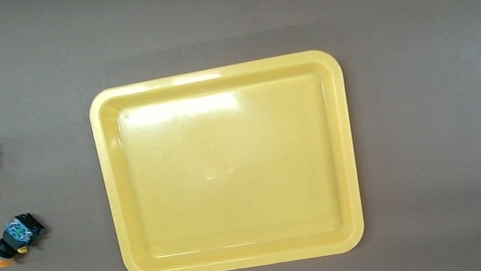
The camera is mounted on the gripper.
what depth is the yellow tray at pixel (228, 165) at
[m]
Roughly 0.537 m from the viewpoint.
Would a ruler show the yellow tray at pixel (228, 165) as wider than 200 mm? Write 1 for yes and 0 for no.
1
